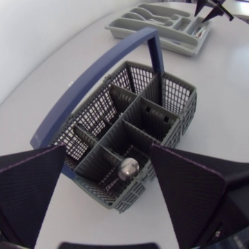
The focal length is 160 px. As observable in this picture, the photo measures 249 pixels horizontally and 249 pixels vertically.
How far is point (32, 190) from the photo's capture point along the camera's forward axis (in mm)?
61

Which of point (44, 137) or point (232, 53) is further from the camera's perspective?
point (232, 53)

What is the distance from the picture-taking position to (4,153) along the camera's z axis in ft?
1.26

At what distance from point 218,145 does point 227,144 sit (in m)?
0.03

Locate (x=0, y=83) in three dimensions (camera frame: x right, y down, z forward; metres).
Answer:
(-0.503, -0.161, 0.476)

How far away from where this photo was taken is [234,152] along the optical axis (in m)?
0.28

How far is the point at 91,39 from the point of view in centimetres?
58.9

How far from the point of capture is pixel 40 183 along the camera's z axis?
0.225 ft

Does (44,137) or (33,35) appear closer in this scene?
(44,137)

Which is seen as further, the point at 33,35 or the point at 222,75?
the point at 33,35

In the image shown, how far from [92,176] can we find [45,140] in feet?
0.48

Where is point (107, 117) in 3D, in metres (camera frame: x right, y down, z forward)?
(-0.036, -0.014, 0.329)

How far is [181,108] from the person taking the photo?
0.30 m

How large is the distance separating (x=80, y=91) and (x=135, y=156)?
0.690 feet

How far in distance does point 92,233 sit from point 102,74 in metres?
0.29

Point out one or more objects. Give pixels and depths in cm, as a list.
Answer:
- basket (171, 90): 28.2 cm

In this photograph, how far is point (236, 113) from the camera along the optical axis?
313 mm

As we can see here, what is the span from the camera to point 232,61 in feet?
1.27
